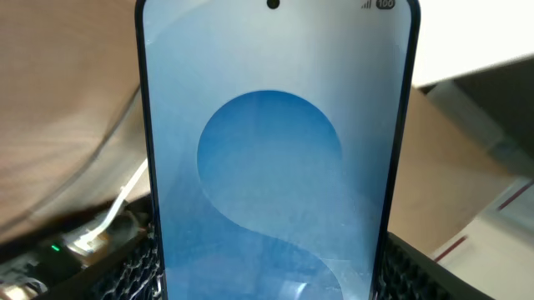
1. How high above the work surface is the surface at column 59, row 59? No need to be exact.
About 0 millimetres.
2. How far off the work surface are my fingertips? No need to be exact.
About 194 millimetres.
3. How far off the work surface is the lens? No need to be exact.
About 171 millimetres.
